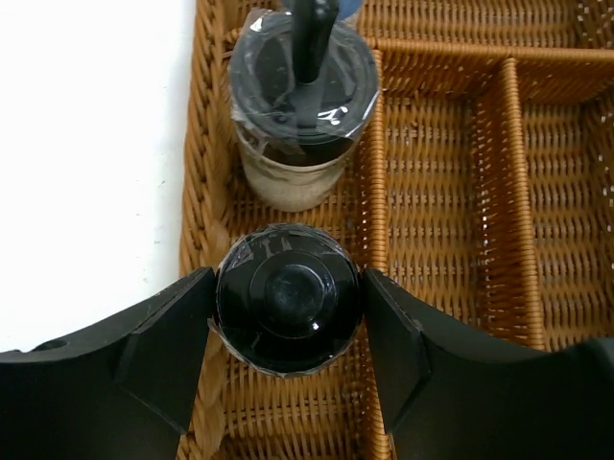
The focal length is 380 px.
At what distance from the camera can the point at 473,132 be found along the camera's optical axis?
264 mm

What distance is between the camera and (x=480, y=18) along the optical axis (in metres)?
0.29

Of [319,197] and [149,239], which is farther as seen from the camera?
[149,239]

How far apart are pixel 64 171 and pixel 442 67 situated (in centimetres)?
26.3

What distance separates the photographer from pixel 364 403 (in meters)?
0.23

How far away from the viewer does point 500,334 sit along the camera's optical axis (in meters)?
0.23

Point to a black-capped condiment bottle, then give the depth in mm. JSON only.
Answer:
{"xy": [288, 297], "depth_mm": 131}

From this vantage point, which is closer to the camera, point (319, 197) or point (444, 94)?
point (319, 197)

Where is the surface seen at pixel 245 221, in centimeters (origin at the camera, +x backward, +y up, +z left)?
(-24.9, 0.9, 3.6)

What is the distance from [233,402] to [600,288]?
0.26 metres

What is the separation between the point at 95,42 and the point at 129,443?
0.964 ft

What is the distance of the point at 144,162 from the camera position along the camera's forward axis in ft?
0.86

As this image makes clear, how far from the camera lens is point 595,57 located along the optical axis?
8.92 inches

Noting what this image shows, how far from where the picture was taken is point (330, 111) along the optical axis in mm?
149

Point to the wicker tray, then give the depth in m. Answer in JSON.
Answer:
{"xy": [441, 192], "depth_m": 0.264}

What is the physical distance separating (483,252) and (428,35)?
16.9 centimetres

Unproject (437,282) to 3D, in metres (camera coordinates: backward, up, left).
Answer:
(-0.254, -0.032, -0.094)

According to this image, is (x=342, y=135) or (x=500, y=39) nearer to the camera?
(x=342, y=135)

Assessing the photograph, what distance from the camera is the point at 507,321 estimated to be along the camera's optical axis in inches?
8.72
